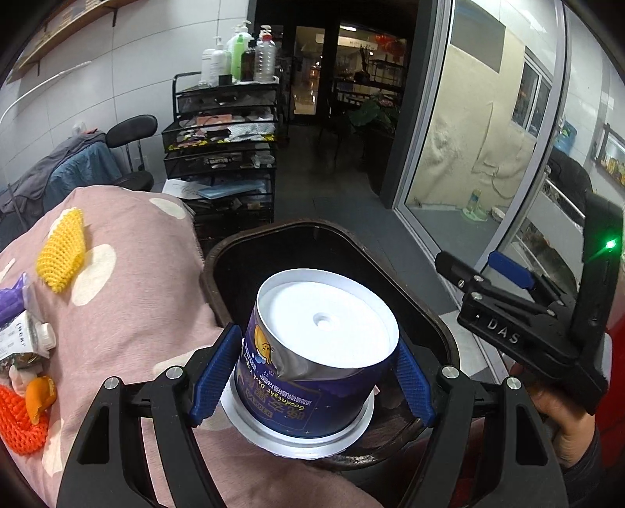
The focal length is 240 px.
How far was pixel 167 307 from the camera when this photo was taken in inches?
6.85

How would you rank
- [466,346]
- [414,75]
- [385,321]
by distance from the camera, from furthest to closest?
[414,75], [466,346], [385,321]

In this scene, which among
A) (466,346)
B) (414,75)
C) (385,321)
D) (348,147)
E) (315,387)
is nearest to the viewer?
(315,387)

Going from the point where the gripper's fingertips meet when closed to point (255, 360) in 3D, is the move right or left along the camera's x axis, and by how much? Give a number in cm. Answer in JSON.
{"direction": "left", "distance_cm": 2.3}

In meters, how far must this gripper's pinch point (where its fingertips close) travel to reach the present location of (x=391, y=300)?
0.198

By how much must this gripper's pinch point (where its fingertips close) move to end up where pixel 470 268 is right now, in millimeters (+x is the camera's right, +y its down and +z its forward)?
(110, -31, 12)

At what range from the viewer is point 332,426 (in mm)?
90

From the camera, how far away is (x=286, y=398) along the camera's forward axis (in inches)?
3.23

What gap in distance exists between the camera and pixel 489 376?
31.05 inches

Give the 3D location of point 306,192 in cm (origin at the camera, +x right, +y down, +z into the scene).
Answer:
(-5.4, -54.5, 180.9)

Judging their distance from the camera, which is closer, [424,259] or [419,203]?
[424,259]

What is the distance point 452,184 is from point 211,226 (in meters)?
1.682

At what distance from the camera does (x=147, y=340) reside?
0.450 ft

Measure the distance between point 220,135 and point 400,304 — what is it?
592 mm

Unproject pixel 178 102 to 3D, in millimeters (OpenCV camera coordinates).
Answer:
(-430, -508, 544)

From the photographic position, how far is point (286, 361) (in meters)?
0.078

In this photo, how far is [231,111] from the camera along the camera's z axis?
0.609 m

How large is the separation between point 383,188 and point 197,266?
5.474ft

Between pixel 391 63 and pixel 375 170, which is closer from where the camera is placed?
pixel 375 170

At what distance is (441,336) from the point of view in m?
0.242

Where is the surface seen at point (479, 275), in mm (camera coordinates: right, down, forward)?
(112, 8, 134)

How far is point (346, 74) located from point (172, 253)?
14.118 ft

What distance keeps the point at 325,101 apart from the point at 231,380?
14.091ft

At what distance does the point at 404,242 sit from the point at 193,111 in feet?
4.338

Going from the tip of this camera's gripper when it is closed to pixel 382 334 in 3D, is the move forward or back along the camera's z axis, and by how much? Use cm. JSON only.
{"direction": "back", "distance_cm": 3.4}

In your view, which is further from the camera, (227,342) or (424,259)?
(424,259)

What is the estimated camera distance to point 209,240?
79.8 centimetres
